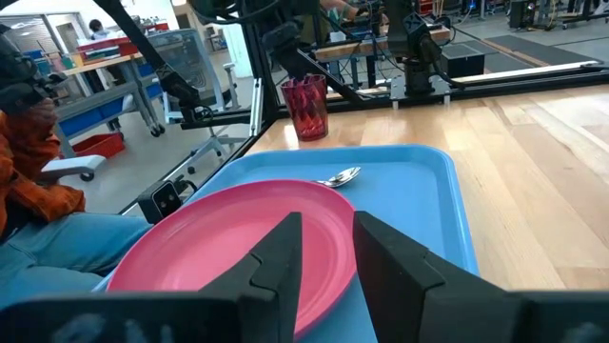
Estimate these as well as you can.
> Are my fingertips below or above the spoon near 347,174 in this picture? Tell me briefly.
The fingertips appear below the spoon near 347,174 in the picture.
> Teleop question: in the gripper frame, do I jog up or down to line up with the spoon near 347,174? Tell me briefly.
Move the gripper down.
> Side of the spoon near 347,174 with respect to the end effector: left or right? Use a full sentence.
The lateral correction needed for the spoon near 347,174 is to the right.
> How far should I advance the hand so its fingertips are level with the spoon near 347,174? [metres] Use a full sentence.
Counting only the direction the gripper points, the spoon near 347,174 is ahead of the jaw tips by 0.310 metres.
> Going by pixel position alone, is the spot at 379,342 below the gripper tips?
Yes.
